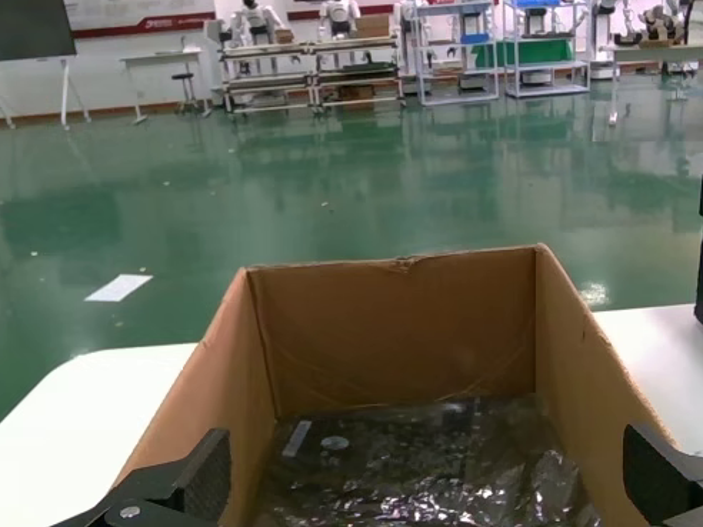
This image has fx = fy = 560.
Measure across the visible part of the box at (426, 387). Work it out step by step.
Actual span ~ 25.1 cm
Edges: (176, 381), (641, 394)
Span in the image = sqrt((641 - 176)**2 + (394 - 381)**2) = 465 px
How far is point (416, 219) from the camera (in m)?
3.345
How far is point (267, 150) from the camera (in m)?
5.113
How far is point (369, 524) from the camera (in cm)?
36.8
